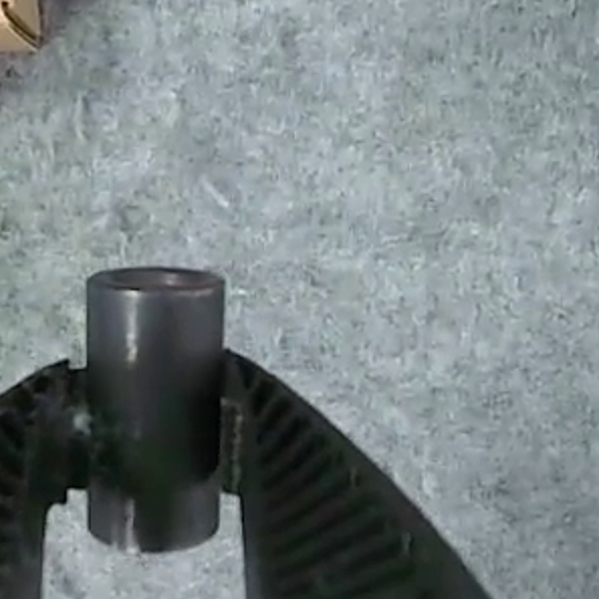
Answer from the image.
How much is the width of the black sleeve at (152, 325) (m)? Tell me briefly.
The black sleeve at (152, 325): about 0.018 m.

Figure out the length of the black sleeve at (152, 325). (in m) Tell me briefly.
0.039 m, roughly.

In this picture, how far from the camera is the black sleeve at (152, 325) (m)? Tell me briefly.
Around 0.122 m.

